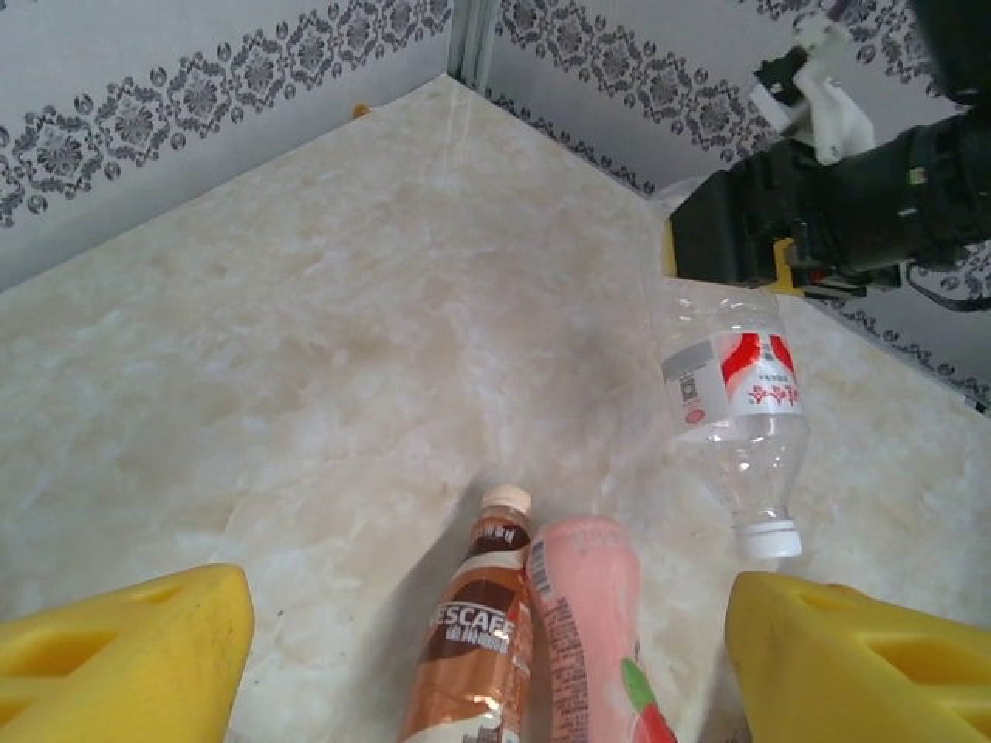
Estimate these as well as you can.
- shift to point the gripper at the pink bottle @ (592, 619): right 53 mm, down 179 mm
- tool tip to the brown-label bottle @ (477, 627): 237 mm
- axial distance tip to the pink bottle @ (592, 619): 158 mm
